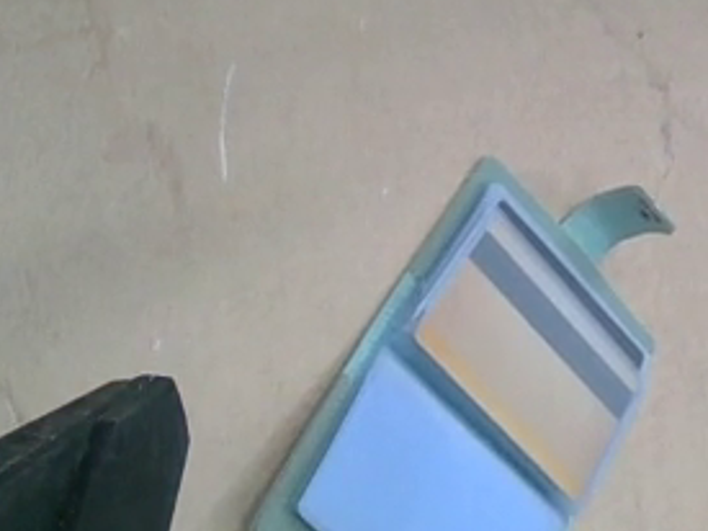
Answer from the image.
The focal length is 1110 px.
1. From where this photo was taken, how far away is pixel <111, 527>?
5.2 inches
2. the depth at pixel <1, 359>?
11.6 inches
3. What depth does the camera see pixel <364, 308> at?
14.0 inches
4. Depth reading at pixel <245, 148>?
13.5 inches
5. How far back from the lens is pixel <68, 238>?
12.2 inches
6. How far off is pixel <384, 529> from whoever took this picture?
13.1 inches
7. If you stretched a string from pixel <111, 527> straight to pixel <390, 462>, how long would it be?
8.4 inches
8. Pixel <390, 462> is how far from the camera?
13.4 inches
